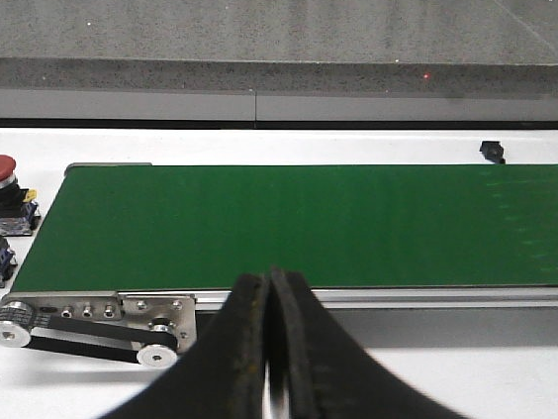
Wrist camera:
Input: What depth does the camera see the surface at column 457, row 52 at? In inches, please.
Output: 24.1 in
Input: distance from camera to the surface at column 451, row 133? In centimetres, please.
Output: 64.4 cm
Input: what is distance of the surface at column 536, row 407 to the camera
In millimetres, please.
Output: 360 mm
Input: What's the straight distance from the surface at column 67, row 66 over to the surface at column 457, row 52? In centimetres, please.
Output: 47.9 cm
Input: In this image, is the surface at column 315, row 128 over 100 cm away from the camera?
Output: no
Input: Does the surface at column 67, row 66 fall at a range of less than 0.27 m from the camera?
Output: no
